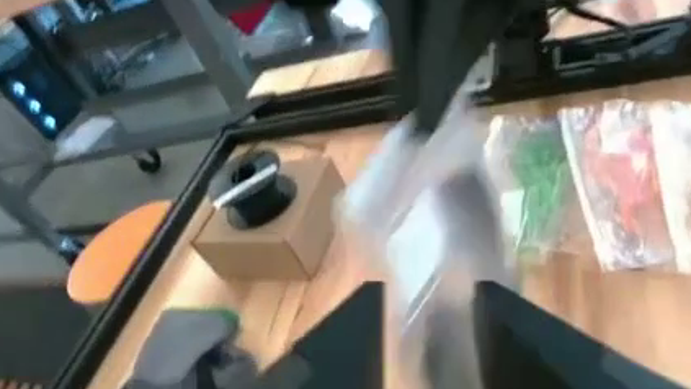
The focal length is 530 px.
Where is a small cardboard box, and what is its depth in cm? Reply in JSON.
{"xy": [271, 252], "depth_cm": 44.1}
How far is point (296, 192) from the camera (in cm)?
46.9
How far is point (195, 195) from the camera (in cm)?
60.6
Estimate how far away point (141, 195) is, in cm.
246.9
